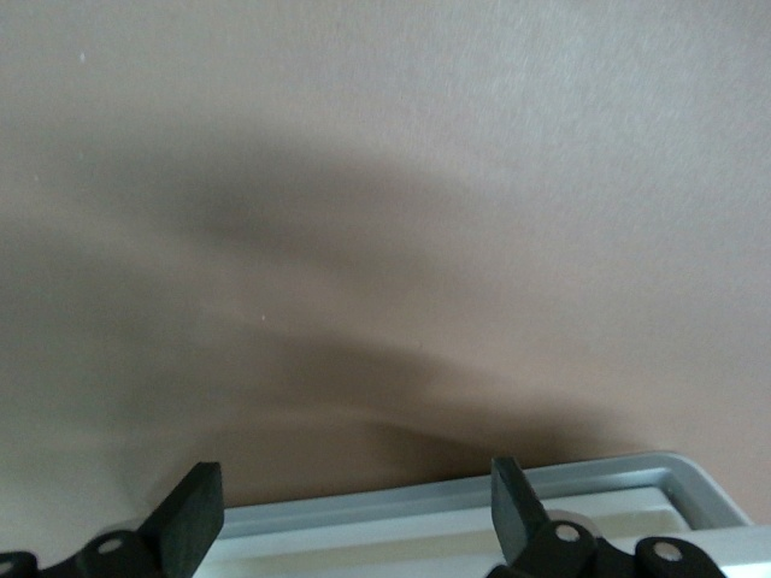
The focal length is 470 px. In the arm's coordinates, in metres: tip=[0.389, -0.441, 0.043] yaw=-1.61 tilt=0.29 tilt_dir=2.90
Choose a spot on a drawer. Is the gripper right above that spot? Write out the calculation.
Drawer: at (482, 506)
Where the gripper would land: (372, 395)
Offset right in the picture: about 0.048 m
Offset up in the picture: about -0.039 m
Picture right, in the arm's axes = (cos(yaw), sin(yaw)) = (cos(-1.61), sin(-1.61)) = (-0.039, -0.999)
Picture up, in the arm's axes = (-sin(yaw), cos(yaw)) = (0.999, -0.039)
Move = offset right * picture right + offset up * picture up = 0.048 * (-0.039, -0.999) + (-0.039) * (0.999, -0.039) = (-0.041, -0.046) m
Goal = tip + move = (0.389, -0.441) + (-0.041, -0.046) = (0.348, -0.487) m
Length of the move = sqrt((-0.041)^2 + (-0.046)^2) = 0.062 m
Lined up (within 0.02 m)? 0.062 >= 0.02, so no
